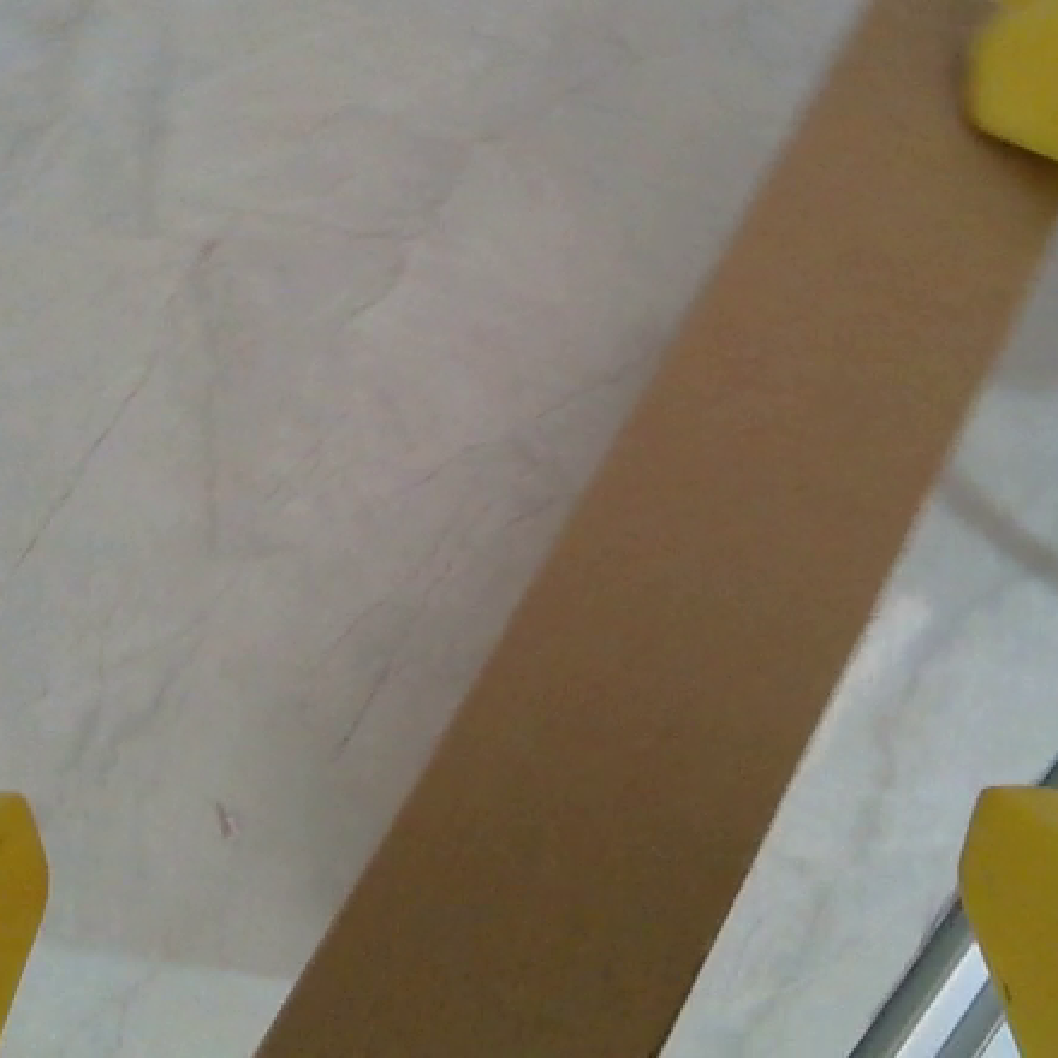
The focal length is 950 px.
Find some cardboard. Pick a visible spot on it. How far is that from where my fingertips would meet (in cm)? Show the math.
Where the fingertips would meet: at (501, 841), depth ≈ 9.3 cm
Cardboard: at (537, 912), depth ≈ 11.9 cm
Forward = object depth - fingertip depth = 11.9 - 9.3 = 2.6 cm
Right of the fingertips ≈ 0.5 cm
Down from the fingertips ≈ 1.9 cm
Distance = √(forward² + right² + down²) = √(2.6² + 0.5² + 1.9²) = 3.3 cm
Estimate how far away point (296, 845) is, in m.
0.246
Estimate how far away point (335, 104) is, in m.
0.282
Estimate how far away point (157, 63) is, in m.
0.278
